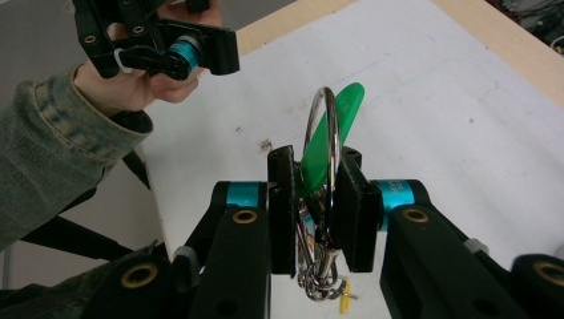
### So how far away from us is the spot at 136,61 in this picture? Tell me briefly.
The camera sees the spot at 136,61 at a depth of 5.6 in.

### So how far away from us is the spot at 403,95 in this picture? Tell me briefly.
The camera sees the spot at 403,95 at a depth of 15.3 in.

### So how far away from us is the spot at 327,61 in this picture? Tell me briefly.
The camera sees the spot at 327,61 at a depth of 17.2 in.

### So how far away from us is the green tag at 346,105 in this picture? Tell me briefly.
The camera sees the green tag at 346,105 at a depth of 5.2 in.

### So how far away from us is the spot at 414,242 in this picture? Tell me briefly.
The camera sees the spot at 414,242 at a depth of 2.4 in.

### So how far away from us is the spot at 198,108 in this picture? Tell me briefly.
The camera sees the spot at 198,108 at a depth of 17.8 in.

